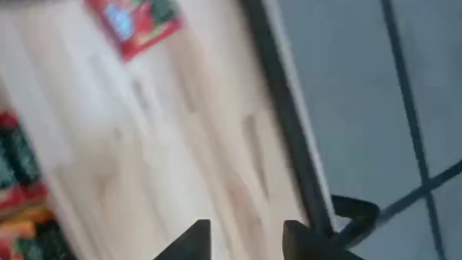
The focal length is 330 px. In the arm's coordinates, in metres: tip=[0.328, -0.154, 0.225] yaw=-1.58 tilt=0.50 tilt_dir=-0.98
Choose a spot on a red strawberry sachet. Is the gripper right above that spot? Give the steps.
Red strawberry sachet: at (136, 12)
Where the gripper would land: (126, 174)
Error right in the image ≈ 0.012 m
Error up in the image ≈ 0.156 m
Image right, in the arm's axes = (cos(yaw), sin(yaw)) = (cos(-1.58), sin(-1.58)) = (-0.009, -1.000)
Image up, in the arm's axes = (-sin(yaw), cos(yaw)) = (1.000, -0.009)
Move = error right · image right + error up · image up = 0.012 · (-0.009, -1.000) + 0.156 · (1.000, -0.009) = (0.156, -0.013) m
Target = tip + move = (0.328, -0.154) + (0.156, -0.013) = (0.484, -0.167) m
Length of the move = √(0.156² + (-0.013)²) = 0.157 m
Lined up (within 0.02 m)? 0.157 ≥ 0.02, so no
